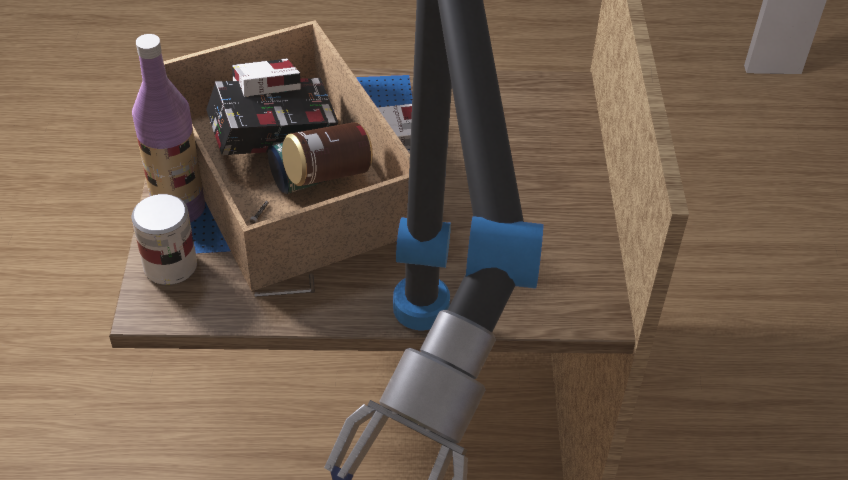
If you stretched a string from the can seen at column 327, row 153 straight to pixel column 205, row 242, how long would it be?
0.7 feet.

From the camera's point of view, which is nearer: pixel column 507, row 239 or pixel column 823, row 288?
Pixel column 507, row 239.

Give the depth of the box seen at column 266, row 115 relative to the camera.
5.5 feet.

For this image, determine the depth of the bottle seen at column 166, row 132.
5.0 feet.

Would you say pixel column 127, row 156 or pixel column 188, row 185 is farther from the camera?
Pixel column 127, row 156.

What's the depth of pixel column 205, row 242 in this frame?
5.4 feet.

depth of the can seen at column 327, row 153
5.2 feet.

